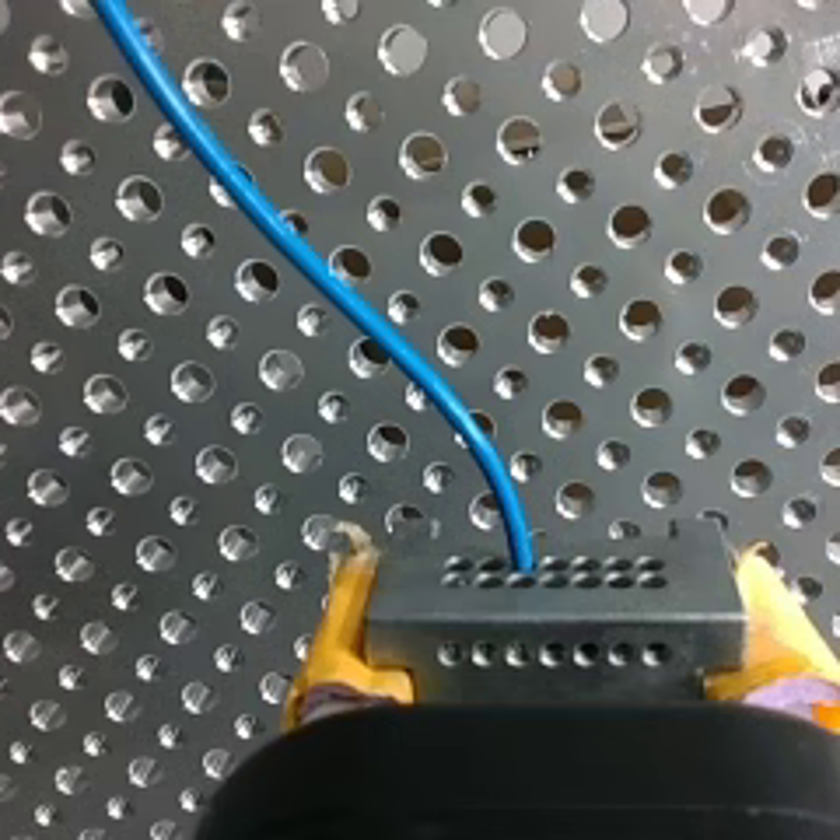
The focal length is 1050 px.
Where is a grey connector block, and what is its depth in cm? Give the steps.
Location: (607, 628)
Edge pixels: (368, 624), (739, 609)
Size in the image = sqrt((739 - 368)^2 + (624 - 609)^2) = 371 px
Real size ≈ 4.4 cm
Depth = focal length * real size / size in the image = 1050 * 4.4 / 371 = 12.5 cm
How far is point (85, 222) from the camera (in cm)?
22.3
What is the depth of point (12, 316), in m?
0.231
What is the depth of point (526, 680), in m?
0.128
